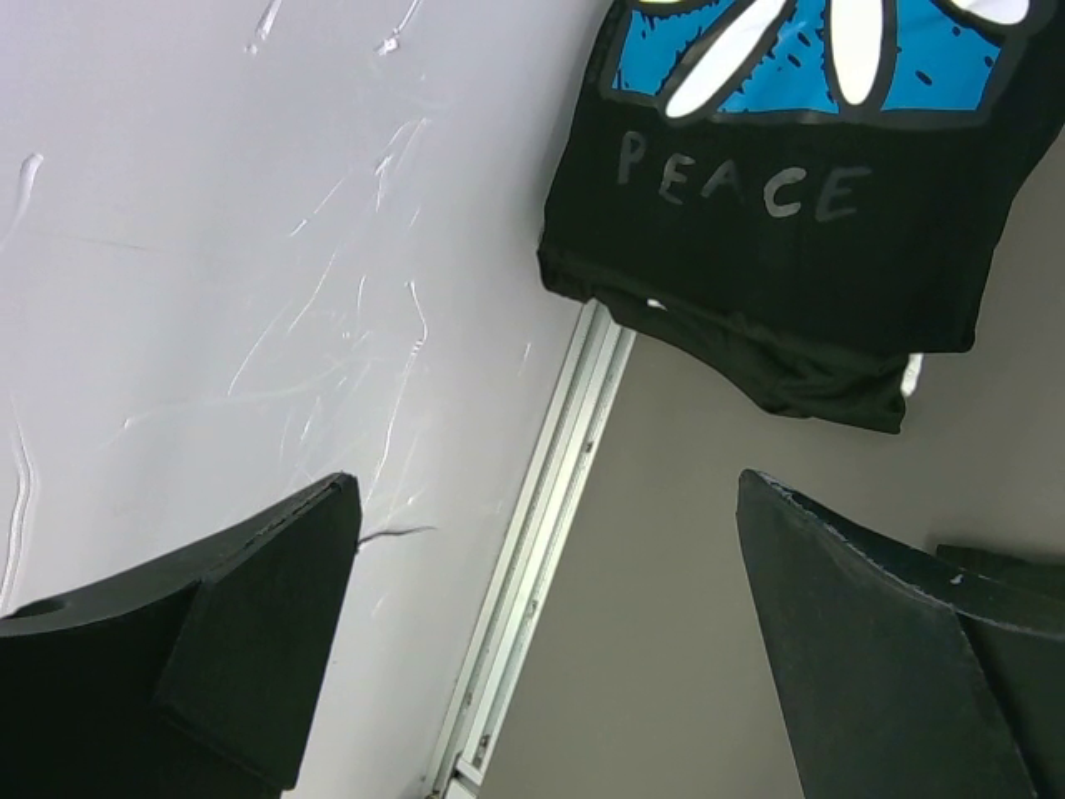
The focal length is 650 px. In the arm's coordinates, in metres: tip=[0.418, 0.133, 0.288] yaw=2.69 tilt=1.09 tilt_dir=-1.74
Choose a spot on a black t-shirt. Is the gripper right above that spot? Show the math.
Black t-shirt: pixel (804, 167)
Going straight down, the gripper lands at: (761, 494)
Error right in the image ≈ 0.042 m
Error up in the image ≈ 0.158 m
Image right, in the arm's axes = (cos(yaw), sin(yaw)) = (cos(2.69), sin(2.69)) = (-0.900, 0.436)
Image up, in the arm's axes = (-sin(yaw), cos(yaw)) = (-0.436, -0.900)
Move = error right × image right + error up × image up = 0.042 × (-0.900, 0.436) + 0.158 × (-0.436, -0.900) = (-0.107, -0.124) m
Goal = tip + move = (0.418, 0.133) + (-0.107, -0.124) = (0.311, 0.009) m
Distance to move = √((-0.107)² + (-0.124)²) = 0.164 m
Lined up (within 0.02 m)? 0.164 ≥ 0.02, so no
